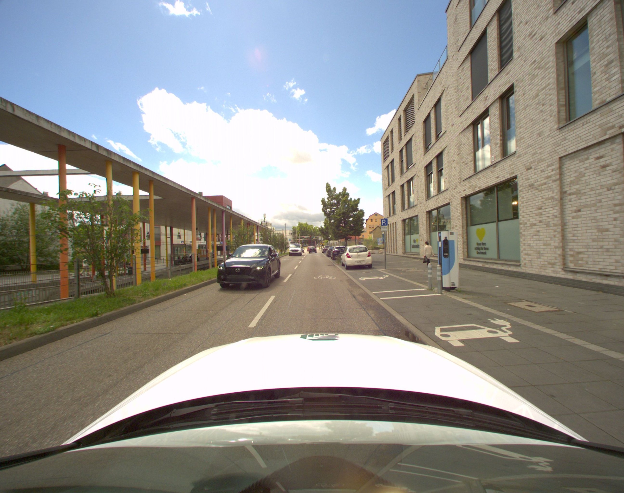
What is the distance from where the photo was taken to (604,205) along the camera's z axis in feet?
19.1

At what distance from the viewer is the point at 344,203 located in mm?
19197

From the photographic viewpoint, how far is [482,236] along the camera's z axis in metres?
11.1

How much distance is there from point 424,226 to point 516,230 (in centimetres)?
910

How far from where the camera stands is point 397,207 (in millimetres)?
24262

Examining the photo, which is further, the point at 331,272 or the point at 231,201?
the point at 231,201

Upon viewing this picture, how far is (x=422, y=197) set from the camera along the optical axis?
18349mm

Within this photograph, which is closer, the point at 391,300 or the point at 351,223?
the point at 391,300

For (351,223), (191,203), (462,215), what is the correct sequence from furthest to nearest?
(191,203) → (351,223) → (462,215)

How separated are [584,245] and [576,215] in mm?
834

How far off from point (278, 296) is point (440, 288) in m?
4.93

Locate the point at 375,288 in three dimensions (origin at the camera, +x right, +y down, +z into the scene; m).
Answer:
(2.07, 1.49, 8.19)

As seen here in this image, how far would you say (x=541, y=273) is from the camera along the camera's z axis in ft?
24.9

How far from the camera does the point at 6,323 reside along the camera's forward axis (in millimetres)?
4040

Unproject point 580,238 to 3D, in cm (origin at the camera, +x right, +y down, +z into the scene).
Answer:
(725, -17, 641)

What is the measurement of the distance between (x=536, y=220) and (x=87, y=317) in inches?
491

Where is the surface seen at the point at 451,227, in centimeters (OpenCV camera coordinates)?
(785, -104, 1359)

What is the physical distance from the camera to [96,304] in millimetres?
5663

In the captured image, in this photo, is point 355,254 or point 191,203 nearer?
point 355,254

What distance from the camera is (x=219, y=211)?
24881 mm

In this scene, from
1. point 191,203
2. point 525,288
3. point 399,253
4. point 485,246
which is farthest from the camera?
point 399,253

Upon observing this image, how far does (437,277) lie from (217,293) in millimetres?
6914

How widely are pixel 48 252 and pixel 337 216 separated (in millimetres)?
40520
